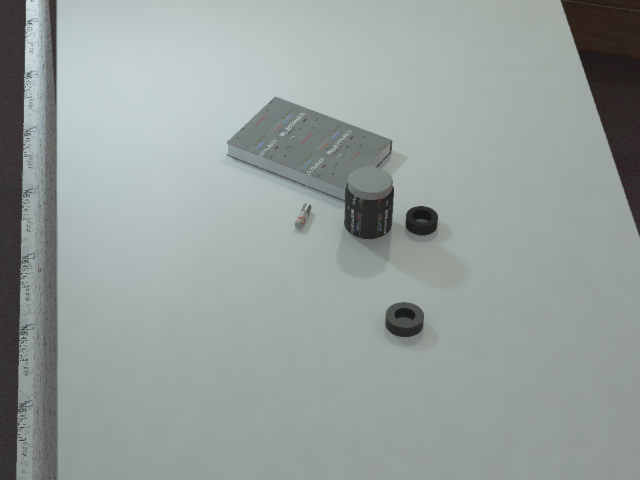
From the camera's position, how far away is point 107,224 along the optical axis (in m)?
3.327

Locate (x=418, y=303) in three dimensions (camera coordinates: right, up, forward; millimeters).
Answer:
(151, -97, 3202)

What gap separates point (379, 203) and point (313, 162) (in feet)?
0.656

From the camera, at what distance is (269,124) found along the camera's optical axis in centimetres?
350.0

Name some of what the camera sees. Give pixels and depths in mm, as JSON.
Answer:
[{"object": "book", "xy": [307, 146], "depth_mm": 3456}]

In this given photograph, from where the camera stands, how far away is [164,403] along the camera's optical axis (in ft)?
9.903

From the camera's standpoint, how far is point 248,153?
344.7cm

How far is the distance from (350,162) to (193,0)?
22.95 inches

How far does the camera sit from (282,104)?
354.4 cm

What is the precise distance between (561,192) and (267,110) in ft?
1.692

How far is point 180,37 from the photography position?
373.6 centimetres

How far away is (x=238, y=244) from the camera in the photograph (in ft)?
10.820

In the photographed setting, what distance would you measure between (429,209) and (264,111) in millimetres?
364

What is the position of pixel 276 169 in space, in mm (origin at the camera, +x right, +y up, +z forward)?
(-72, 116, 3433)

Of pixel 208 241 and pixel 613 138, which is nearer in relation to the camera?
pixel 208 241

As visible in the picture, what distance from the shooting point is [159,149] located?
3.481m

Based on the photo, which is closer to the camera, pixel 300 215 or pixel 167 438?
pixel 167 438
